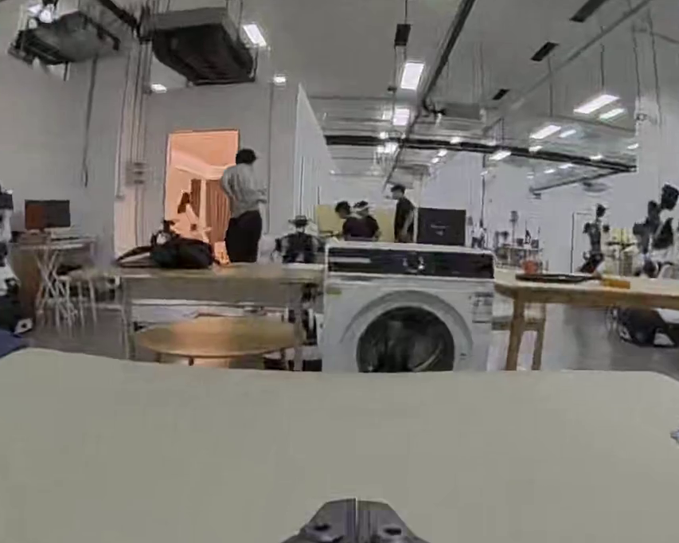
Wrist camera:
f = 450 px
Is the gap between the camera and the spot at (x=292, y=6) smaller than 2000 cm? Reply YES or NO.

YES

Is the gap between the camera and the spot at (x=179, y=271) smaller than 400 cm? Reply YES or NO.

YES

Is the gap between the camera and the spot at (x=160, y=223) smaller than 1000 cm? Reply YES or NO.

YES

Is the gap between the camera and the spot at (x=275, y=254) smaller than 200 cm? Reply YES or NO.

NO

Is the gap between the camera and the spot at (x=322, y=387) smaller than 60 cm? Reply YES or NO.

NO

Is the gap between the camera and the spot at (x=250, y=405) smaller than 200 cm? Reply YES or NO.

YES

